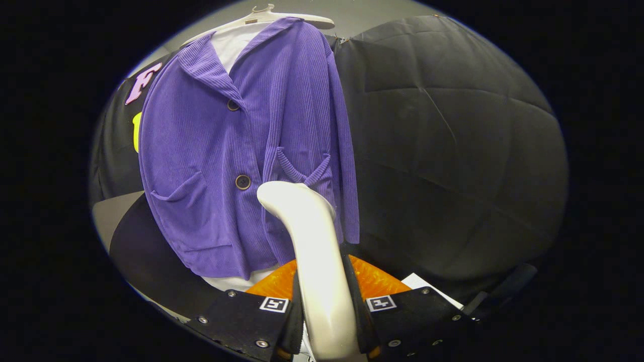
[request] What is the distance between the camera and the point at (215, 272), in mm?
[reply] 247 millimeters
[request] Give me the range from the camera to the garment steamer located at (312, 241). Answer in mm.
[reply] 118 millimeters
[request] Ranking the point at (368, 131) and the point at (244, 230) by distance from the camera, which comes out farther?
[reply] the point at (368, 131)
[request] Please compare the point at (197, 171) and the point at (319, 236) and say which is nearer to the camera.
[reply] the point at (319, 236)
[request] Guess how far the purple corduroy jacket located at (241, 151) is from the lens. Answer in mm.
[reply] 202 millimeters
